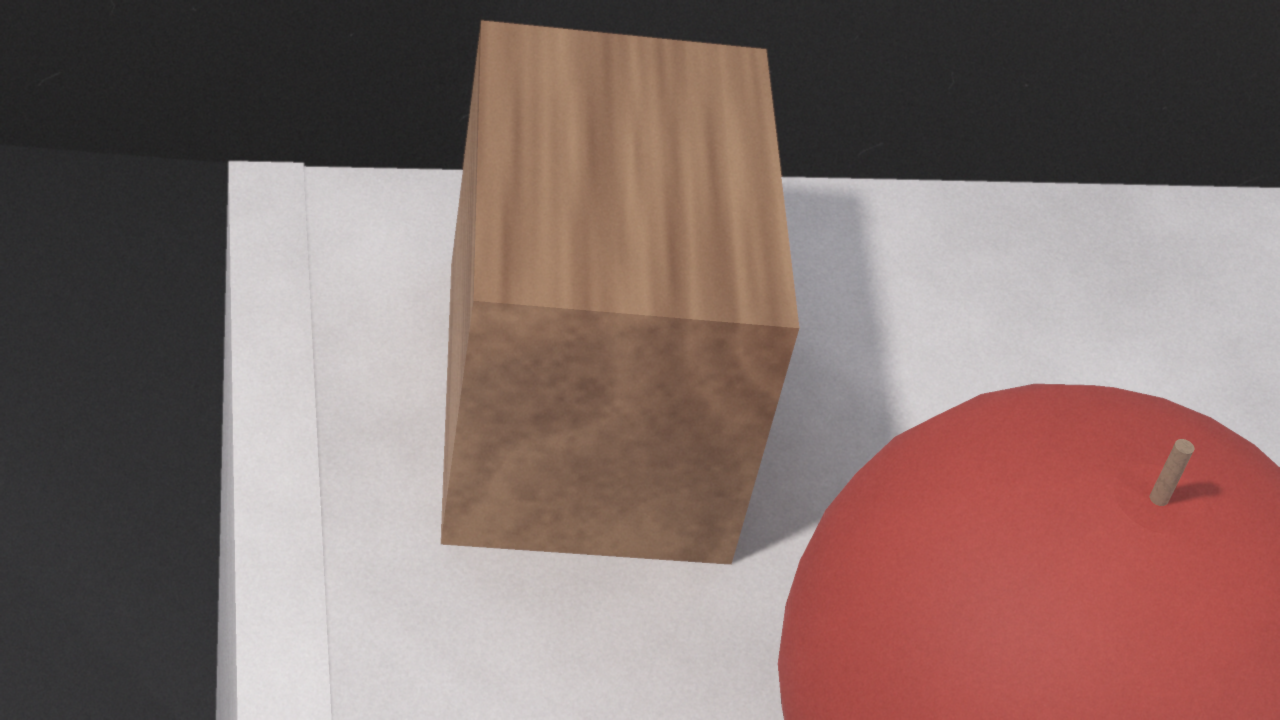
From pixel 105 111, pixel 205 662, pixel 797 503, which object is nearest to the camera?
pixel 797 503

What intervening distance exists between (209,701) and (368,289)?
0.233m

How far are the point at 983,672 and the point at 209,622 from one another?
377mm

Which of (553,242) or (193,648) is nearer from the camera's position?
(553,242)

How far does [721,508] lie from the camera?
354 millimetres

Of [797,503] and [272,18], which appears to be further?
[272,18]

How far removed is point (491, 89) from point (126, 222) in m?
0.392

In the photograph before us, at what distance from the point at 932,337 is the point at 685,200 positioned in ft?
0.285

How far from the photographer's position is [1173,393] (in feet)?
1.345

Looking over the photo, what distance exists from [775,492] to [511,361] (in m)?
0.069

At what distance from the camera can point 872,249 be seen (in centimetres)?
42.5

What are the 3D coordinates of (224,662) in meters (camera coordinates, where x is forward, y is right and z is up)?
(0.435, -0.083, -0.060)

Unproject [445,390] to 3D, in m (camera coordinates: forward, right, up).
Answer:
(0.382, -0.034, -0.005)

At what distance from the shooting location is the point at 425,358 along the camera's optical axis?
15.23 inches

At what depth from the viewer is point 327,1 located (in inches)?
27.49

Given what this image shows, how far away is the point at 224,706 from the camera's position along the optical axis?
433mm

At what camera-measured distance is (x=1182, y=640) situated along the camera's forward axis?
27.2 cm

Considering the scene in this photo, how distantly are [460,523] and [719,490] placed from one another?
0.042m

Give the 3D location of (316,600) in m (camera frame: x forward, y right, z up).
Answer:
(0.346, -0.051, -0.038)

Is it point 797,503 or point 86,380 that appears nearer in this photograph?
point 797,503

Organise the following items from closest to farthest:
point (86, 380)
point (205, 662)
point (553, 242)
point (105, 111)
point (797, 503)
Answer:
point (553, 242)
point (797, 503)
point (205, 662)
point (86, 380)
point (105, 111)

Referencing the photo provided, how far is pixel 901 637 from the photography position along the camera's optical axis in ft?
0.921

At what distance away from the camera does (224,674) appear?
1.426 feet
